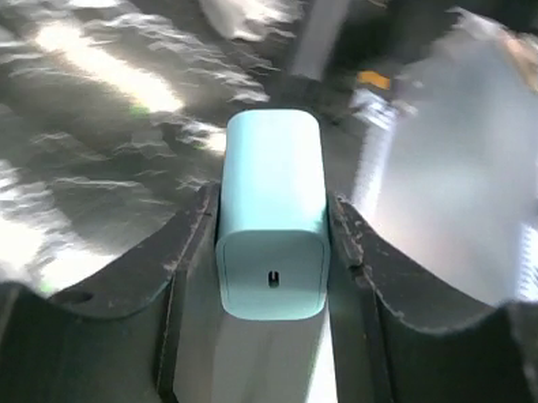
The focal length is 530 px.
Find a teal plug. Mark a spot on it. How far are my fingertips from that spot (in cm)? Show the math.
Where the fingertips would meet: pixel (275, 202), depth ≈ 14.9 cm
Teal plug: pixel (273, 230), depth ≈ 12.2 cm
Forward = object depth - fingertip depth = 12.2 - 14.9 = -2.7 cm
Right of the fingertips ≈ 0.0 cm
Down from the fingertips ≈ 0.3 cm
Distance = √(forward² + right² + down²) = √((-2.7)² + 0.0² + 0.3²) = 2.7 cm
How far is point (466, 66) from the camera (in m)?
0.777
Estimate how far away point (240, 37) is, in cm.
52.8
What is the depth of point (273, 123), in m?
0.149
